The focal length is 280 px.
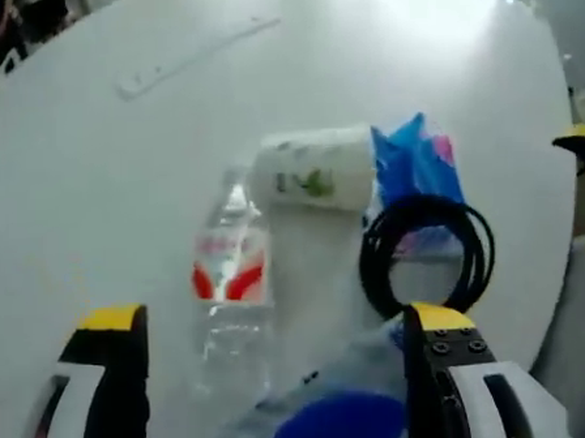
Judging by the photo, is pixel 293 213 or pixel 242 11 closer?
pixel 293 213

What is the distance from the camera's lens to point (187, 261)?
0.21 m

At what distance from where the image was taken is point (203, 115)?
0.28 m

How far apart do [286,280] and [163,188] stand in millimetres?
141

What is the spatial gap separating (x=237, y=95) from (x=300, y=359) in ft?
0.90

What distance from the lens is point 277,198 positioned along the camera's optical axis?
8.12 inches

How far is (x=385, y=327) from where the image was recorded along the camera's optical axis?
167 millimetres

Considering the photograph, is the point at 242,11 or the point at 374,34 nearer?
the point at 374,34

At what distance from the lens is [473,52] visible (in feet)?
1.24

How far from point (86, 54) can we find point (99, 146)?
1.054 ft

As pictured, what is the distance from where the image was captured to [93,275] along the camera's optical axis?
0.650 ft

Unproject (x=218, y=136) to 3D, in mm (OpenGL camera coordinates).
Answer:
(-74, 83, -265)

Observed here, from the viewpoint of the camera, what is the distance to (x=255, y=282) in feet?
0.51

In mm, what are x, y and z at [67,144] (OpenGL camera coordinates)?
(-292, 90, -262)

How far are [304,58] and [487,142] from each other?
0.27 meters

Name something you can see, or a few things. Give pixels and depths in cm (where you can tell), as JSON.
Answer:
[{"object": "black cable coil", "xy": [428, 253]}, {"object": "long white strip", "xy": [197, 55], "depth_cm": 33.3}, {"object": "blue plastic bag", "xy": [414, 158], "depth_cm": 22.5}, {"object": "tipped paper cup", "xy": [315, 175], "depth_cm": 18.7}, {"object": "white round table", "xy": [80, 198], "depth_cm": 22.9}, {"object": "clear water bottle", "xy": [230, 278]}]

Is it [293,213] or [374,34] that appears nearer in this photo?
[293,213]

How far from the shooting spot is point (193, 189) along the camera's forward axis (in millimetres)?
238
